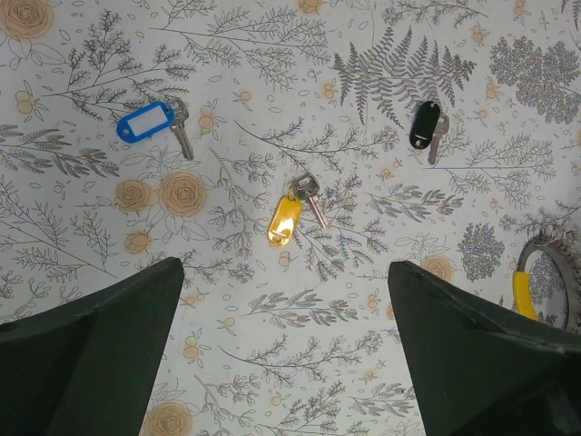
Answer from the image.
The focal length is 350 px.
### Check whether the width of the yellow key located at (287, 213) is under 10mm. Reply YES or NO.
NO.

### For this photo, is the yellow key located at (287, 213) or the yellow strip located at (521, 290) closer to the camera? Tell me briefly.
Closer: the yellow key

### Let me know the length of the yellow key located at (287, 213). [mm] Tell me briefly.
I'd guess 48mm.

